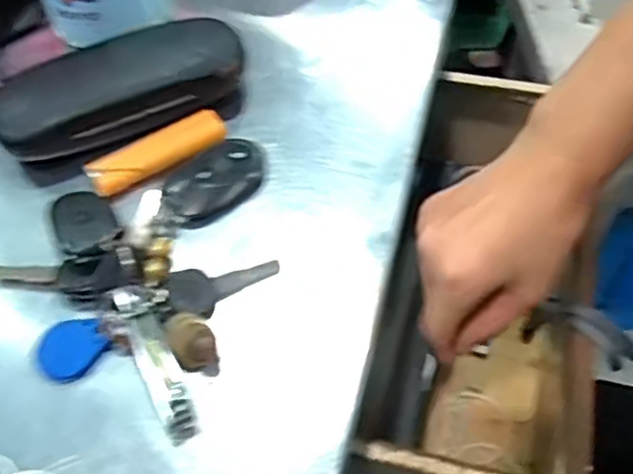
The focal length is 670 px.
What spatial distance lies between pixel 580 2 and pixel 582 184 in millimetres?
408

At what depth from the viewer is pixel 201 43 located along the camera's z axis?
0.406 meters

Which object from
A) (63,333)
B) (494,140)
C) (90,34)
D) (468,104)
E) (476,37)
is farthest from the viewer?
(476,37)

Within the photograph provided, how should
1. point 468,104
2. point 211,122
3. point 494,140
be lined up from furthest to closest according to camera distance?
point 494,140
point 468,104
point 211,122

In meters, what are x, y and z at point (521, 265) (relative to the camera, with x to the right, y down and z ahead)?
(0.104, 0.014, 0.343)

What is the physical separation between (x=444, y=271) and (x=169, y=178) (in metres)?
0.164

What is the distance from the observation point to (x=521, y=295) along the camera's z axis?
1.161 ft

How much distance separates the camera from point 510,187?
0.336m

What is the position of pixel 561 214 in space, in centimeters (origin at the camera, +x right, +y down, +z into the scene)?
(11.9, -1.1, 33.1)

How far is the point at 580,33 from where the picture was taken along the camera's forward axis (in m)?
0.637

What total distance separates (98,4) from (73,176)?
0.397 ft

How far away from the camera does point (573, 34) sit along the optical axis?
2.092 ft

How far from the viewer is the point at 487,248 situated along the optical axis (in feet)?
1.104

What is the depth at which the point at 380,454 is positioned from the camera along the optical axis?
343mm

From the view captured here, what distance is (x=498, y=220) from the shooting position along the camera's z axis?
336mm

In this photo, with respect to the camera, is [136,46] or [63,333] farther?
[136,46]

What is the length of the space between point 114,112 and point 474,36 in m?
1.327

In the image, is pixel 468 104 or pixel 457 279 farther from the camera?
pixel 468 104

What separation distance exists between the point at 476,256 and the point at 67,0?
0.305 m

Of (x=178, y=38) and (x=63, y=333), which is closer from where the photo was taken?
(x=63, y=333)

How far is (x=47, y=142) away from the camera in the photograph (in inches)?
15.00

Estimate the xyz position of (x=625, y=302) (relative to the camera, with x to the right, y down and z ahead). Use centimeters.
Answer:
(36.6, 7.7, 80.6)

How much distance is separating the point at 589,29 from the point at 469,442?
1.345 feet
